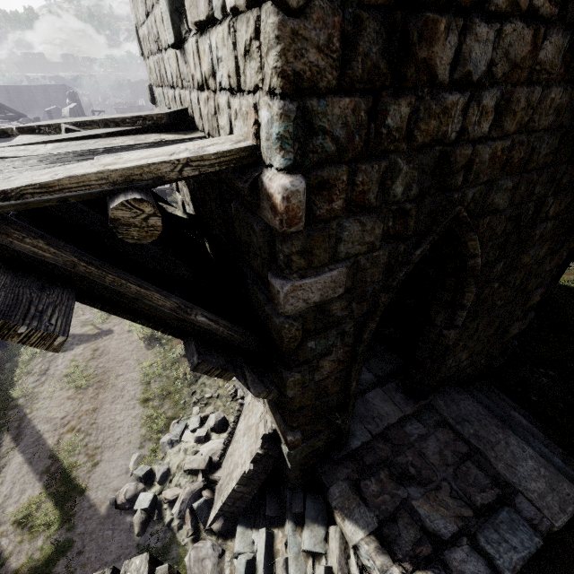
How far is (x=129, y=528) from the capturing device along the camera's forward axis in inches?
199

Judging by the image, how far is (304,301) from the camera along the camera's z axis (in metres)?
2.58

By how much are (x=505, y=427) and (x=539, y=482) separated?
0.89 m

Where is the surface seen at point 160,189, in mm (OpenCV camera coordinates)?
(-6730, -5197, 15328)

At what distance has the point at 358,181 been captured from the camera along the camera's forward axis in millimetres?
2203

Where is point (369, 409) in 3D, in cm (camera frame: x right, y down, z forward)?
(161, 237, 557)

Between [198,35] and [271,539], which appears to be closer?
[198,35]

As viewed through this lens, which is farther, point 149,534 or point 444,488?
point 149,534

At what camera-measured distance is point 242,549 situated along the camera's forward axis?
447 centimetres

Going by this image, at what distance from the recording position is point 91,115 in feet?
163

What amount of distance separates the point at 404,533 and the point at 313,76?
18.3ft

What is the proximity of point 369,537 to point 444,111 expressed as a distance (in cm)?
529

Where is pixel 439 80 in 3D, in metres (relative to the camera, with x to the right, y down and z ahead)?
(1.10, -1.49, 2.07)

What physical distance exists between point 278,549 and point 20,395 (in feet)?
25.5

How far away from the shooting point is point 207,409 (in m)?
7.15

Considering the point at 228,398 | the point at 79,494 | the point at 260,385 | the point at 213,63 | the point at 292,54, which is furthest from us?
the point at 228,398

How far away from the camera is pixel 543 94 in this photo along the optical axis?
270cm

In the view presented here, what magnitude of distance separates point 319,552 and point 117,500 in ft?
12.3

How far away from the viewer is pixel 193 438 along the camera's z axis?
247 inches

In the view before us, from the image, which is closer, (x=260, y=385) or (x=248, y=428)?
(x=260, y=385)

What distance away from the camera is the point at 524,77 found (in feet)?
8.09

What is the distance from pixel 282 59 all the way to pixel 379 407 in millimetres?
5691

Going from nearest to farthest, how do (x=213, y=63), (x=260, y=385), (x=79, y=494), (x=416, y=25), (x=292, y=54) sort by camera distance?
(x=292, y=54), (x=416, y=25), (x=213, y=63), (x=260, y=385), (x=79, y=494)
